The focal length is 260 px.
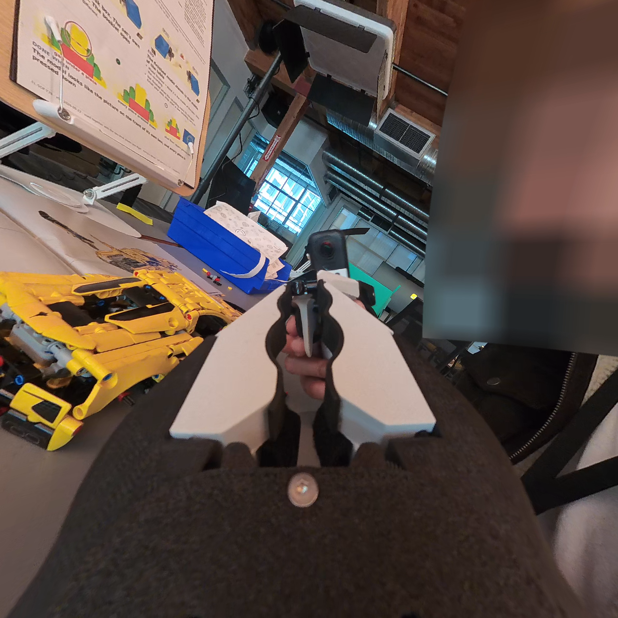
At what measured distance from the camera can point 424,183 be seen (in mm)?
4850

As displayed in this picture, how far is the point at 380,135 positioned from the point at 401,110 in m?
1.075

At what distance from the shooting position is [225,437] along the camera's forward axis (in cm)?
6.3

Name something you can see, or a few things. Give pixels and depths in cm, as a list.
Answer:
- blue bin (217, 244): 62.4 cm
- instruction board (114, 83): 35.8 cm
- yellow car (97, 344): 15.3 cm

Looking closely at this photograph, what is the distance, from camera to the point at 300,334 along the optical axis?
0.220m

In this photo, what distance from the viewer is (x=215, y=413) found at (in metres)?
0.068

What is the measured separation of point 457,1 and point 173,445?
387.5cm

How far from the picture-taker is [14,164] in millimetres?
1824

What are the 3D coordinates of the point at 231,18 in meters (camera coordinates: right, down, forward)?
(-1.140, -4.261, 3.804)

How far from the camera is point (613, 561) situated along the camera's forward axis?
15.4 centimetres

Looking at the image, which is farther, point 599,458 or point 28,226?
point 28,226

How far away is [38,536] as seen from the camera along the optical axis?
11.2 centimetres

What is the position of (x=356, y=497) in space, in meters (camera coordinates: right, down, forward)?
(0.009, 0.035, 0.049)

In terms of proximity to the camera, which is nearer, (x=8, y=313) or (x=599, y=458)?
(x=8, y=313)

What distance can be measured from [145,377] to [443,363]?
130.9cm

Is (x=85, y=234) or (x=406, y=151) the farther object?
(x=406, y=151)

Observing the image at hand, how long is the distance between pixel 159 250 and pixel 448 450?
0.594 m

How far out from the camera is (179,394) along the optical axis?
7.3 centimetres
